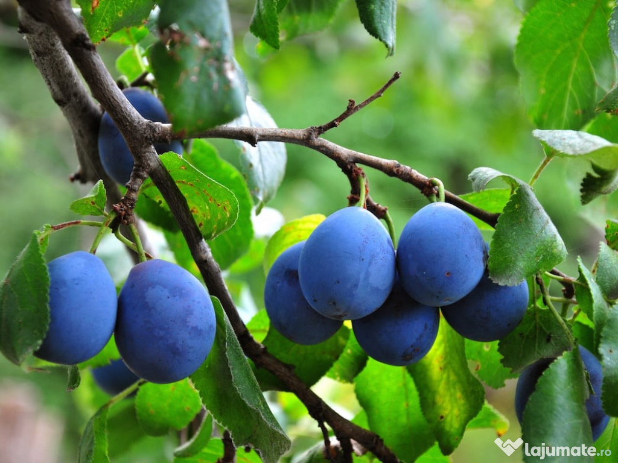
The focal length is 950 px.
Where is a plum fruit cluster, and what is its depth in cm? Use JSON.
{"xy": [390, 284], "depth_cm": 32.2}
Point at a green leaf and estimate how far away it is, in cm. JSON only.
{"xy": [447, 388], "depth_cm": 37.3}
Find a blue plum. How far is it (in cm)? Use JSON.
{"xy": [163, 322], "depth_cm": 29.8}
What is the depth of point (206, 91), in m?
0.265
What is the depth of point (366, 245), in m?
0.316
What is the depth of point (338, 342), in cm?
38.0
